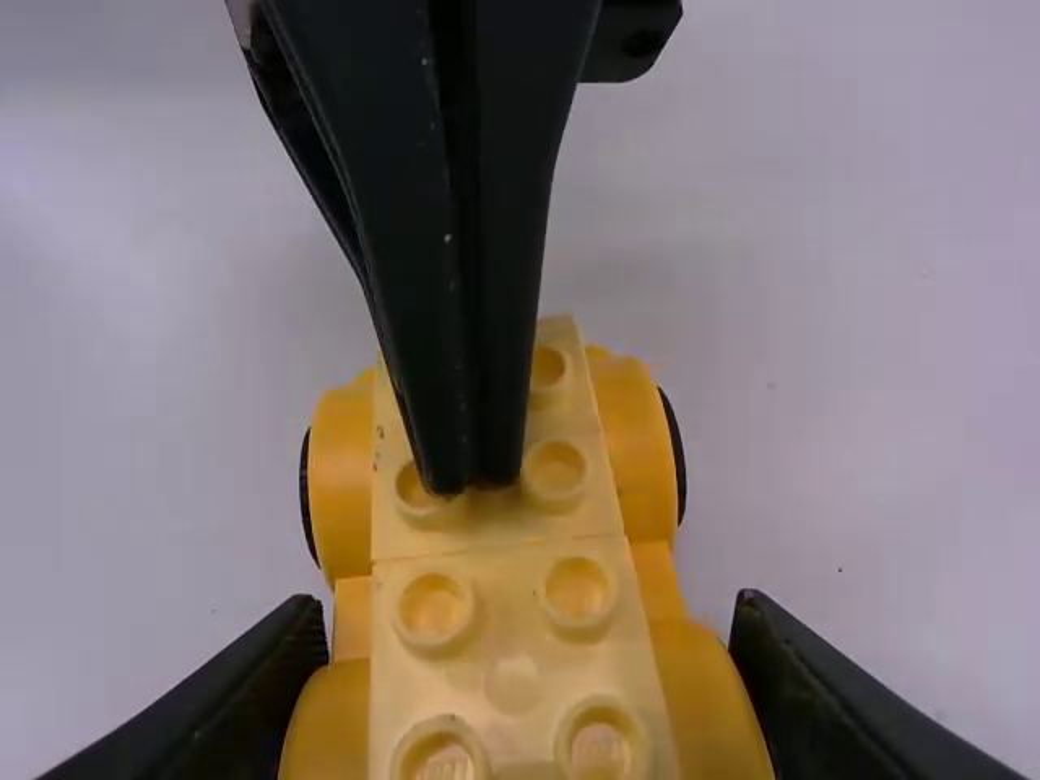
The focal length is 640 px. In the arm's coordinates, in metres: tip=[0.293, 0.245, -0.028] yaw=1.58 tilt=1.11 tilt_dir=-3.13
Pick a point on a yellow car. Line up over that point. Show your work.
Yellow car: pixel (512, 652)
Going straight down, the gripper lands at: (526, 631)
Error right in the picture: about -0.001 m
Error up in the picture: about -0.009 m
Picture right, in the arm's axes = (cos(yaw), sin(yaw)) = (cos(1.58), sin(1.58)) = (-0.009, 1.000)
Picture up, in the arm's axes = (-sin(yaw), cos(yaw)) = (-1.000, -0.009)
Move = error right * picture right + error up * picture up = -0.001 * (-0.009, 1.000) + (-0.009) * (-1.000, -0.009) = (0.009, -0.001) m
New position = tip + move = (0.293, 0.245) + (0.009, -0.001) = (0.302, 0.244) m
Length of the move = sqrt(0.009^2 + (-0.001)^2) = 0.009 m
Already lined up (within 0.02 m)? 0.009 < 0.02, so yes
